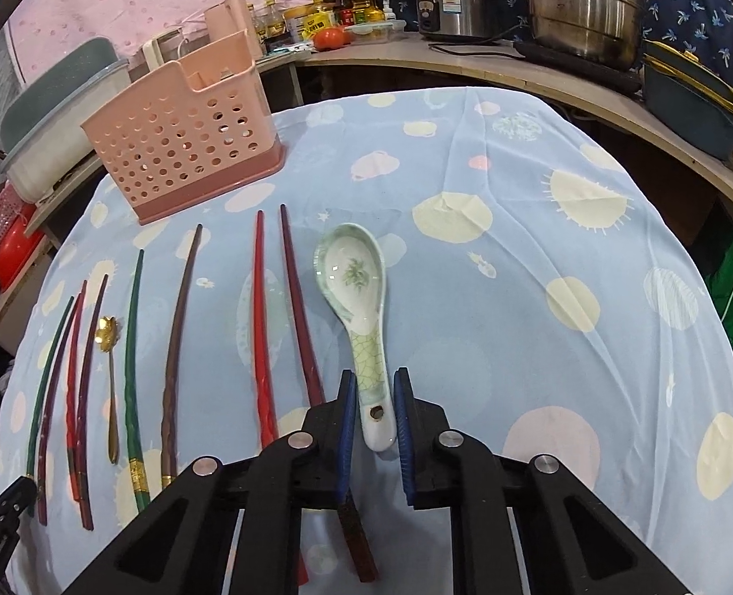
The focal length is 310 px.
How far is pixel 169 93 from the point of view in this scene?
181 millimetres

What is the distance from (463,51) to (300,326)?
707 mm

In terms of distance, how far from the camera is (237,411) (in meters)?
0.14

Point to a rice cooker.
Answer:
(454, 7)

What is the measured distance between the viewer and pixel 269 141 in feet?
0.84

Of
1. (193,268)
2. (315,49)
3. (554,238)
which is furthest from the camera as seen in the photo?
(315,49)

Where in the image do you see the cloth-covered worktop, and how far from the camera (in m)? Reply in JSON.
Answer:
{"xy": [525, 317], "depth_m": 0.138}

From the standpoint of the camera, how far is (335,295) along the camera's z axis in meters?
0.16

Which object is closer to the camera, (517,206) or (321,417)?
(321,417)

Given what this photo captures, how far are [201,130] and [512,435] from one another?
311 mm

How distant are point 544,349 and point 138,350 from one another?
241 mm

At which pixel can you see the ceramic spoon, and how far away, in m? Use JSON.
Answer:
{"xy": [358, 308], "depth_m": 0.153}

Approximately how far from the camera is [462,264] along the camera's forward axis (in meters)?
0.16

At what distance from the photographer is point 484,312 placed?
0.14 metres

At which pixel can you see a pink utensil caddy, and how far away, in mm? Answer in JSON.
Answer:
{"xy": [187, 135], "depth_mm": 219}

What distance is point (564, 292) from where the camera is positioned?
5.55 inches

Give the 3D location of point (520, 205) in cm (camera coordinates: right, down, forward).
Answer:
(10.2, -6.2, 18.4)

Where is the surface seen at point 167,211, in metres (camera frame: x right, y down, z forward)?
(-0.209, -0.090, 0.271)

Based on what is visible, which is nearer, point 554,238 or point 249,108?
point 554,238

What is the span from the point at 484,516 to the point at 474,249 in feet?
0.47

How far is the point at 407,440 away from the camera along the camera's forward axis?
0.255 ft
